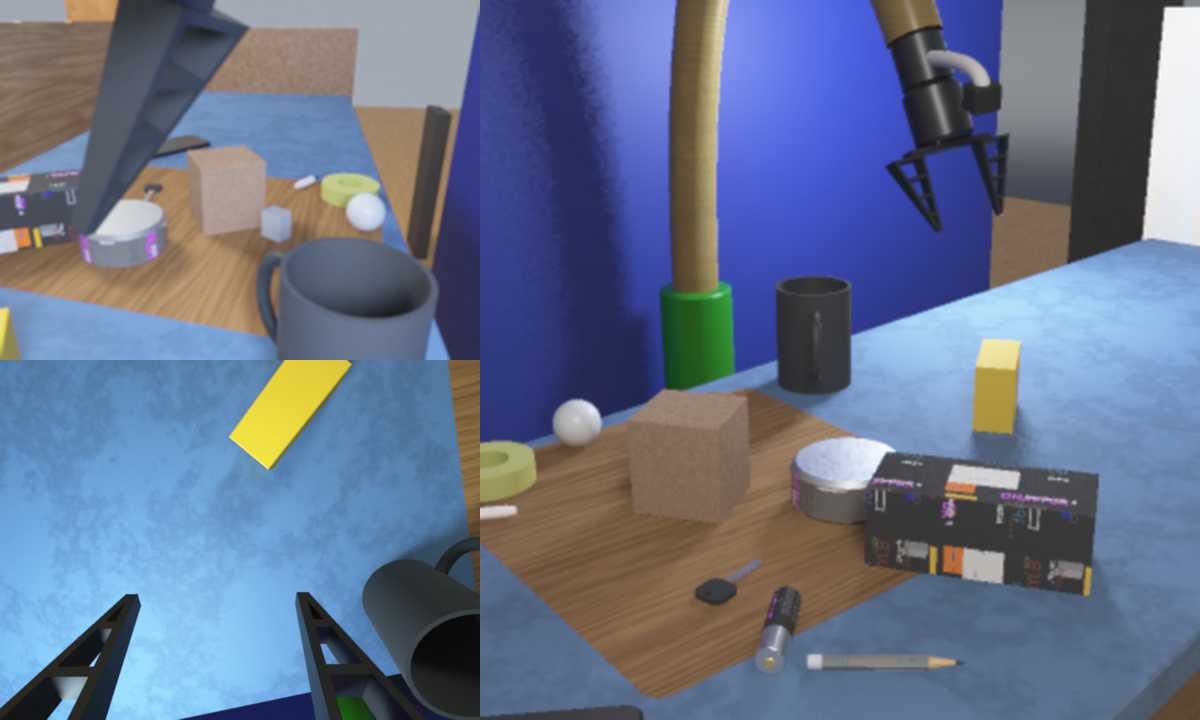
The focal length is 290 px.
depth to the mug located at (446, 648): 9.2 inches
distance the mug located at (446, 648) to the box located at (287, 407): 8.8 inches
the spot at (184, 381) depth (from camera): 9.9 inches
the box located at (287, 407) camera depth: 7.5 inches
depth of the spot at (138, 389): 10.2 inches
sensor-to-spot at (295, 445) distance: 9.9 inches
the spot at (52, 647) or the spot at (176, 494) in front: the spot at (176, 494)
